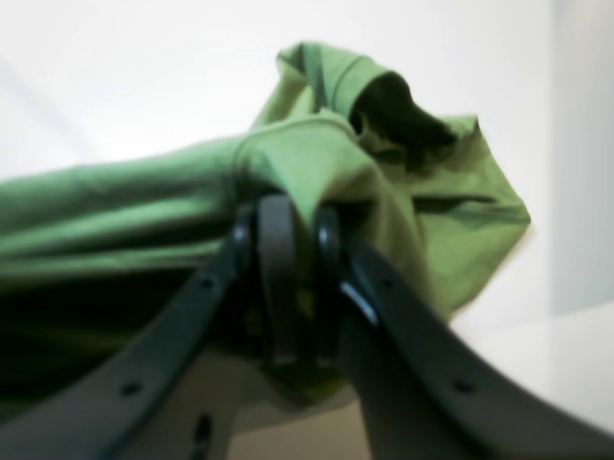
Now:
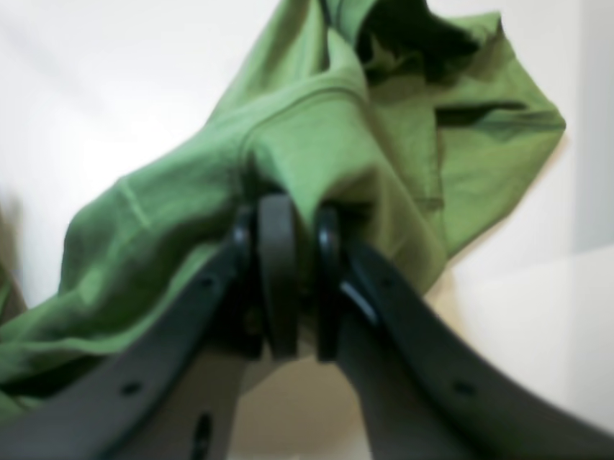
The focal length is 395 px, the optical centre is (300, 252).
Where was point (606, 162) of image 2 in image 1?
[582, 230]
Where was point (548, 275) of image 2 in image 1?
[527, 337]
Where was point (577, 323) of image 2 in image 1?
[555, 384]
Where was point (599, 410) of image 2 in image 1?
out of view
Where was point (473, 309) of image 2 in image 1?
hidden
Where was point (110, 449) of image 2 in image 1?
on the gripper
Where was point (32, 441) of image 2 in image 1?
on the gripper
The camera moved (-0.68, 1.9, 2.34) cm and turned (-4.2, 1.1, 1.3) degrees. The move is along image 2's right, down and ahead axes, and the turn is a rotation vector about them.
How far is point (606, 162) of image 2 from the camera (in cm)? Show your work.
Same point in image 1: (582, 230)
Lens distortion: small
Corrected for the turn = (582, 230) rotated by (4.2, -1.1, -1.3) degrees = (572, 195)
Shift in x = 572 - 606 = -34 px
Pixels from centre = 572 - 300 = 272 px
Depth = (focal length · move right - pixels from centre · move ahead) / shift = (395 · (-0.68) - 272 · 2.34) / (-34) = (-268.6 - 636.48) / (-34) = -905.08 / (-34) = 26.6 cm
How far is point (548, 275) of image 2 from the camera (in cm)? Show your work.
Same point in image 1: (527, 337)
Lens distortion: small
Corrected for the turn = (527, 337) rotated by (4.2, -1.1, -1.3) degrees = (516, 301)
Shift in x = 516 - 548 = -32 px
Pixels from centre = 516 - 300 = 216 px
Depth = (focal length · move right - pixels from centre · move ahead) / shift = (395 · (-0.68) - 216 · 2.34) / (-32) = (-268.6 - 505.44) / (-32) = -774.04 / (-32) = 24.2 cm
